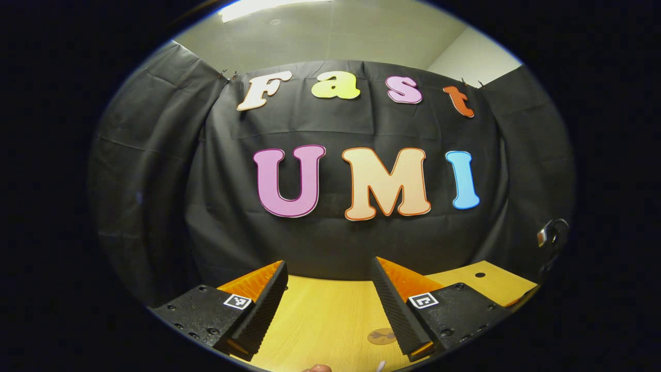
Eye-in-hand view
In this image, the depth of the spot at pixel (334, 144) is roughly 64cm.
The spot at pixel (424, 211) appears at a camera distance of 58cm.
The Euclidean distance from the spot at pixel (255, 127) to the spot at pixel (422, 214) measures 85cm.
